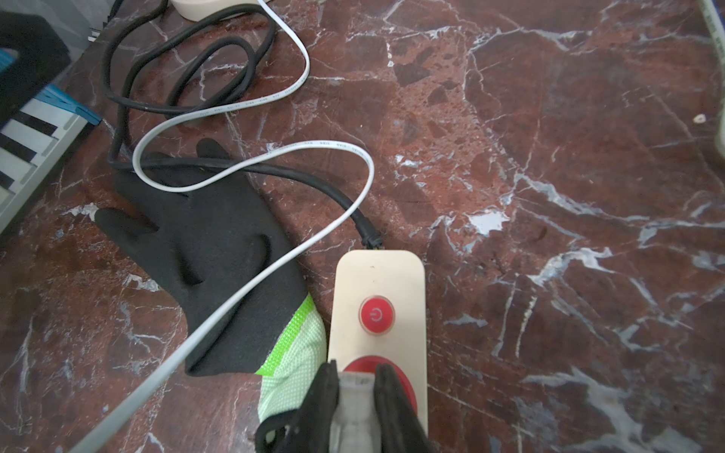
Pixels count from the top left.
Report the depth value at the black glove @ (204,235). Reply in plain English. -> Estimated at 0.184 m.
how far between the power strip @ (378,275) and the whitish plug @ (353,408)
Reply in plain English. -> The distance is about 0.061 m.
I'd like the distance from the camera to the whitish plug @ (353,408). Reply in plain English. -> Roughly 0.076 m from the viewpoint.
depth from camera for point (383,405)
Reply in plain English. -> Depth: 0.074 m.
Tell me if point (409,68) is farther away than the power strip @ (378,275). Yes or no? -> Yes
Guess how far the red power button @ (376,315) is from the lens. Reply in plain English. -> 0.122 m.
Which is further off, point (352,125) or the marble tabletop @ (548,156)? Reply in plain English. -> Point (352,125) is further away.
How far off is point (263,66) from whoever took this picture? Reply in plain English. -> The camera is 0.253 m from point (263,66).
